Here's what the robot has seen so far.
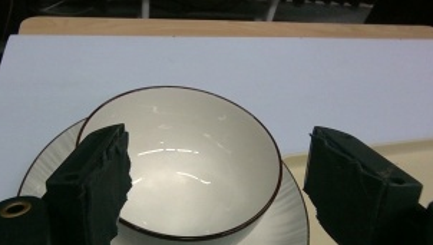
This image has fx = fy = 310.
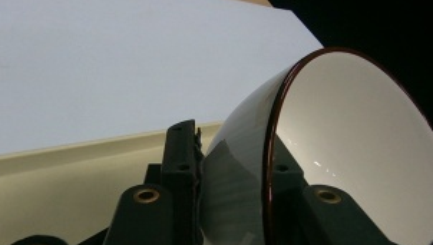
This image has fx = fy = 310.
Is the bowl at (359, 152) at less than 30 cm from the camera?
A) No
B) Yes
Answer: B
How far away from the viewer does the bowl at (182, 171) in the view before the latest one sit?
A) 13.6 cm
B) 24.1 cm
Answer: B
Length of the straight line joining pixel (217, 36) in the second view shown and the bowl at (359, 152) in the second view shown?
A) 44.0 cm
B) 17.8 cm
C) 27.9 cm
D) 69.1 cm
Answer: C
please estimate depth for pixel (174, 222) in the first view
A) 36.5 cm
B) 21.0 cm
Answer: B
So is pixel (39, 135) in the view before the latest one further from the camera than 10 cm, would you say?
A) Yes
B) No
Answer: A
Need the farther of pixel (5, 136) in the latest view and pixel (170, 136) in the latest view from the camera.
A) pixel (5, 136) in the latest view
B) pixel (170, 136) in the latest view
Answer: A
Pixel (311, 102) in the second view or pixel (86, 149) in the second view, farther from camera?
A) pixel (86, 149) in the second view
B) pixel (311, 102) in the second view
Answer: A
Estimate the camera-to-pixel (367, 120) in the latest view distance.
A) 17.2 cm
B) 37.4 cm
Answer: A
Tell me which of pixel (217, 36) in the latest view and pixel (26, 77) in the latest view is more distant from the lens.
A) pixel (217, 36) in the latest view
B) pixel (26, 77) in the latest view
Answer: A
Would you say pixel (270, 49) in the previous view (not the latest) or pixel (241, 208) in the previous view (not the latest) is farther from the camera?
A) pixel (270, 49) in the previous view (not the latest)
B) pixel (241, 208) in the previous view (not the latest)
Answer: A
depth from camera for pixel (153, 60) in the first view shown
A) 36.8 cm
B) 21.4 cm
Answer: A
